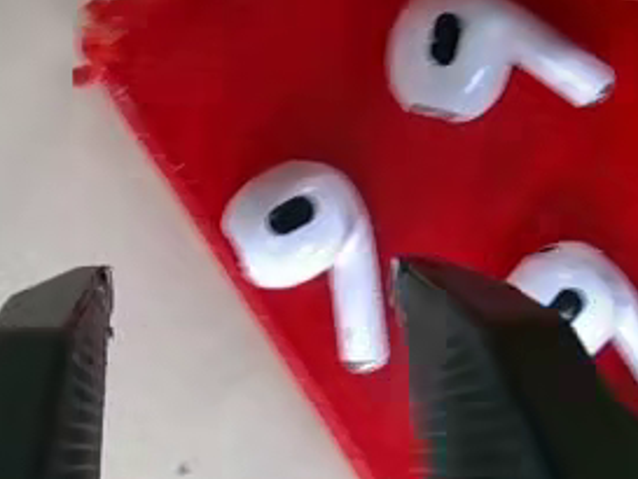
Which has more distance from the camera: the earbuds at (314, 253) or pixel (505, 342)? The earbuds at (314, 253)
Pixel (456, 286) is how far from the camera? 0.091 m
Along the viewing direction, how far away is pixel (597, 26)? 0.145 m
Give me the range from the camera to pixel (330, 346). 0.141 m
For this image, determine the depth of pixel (38, 192). 0.131 m
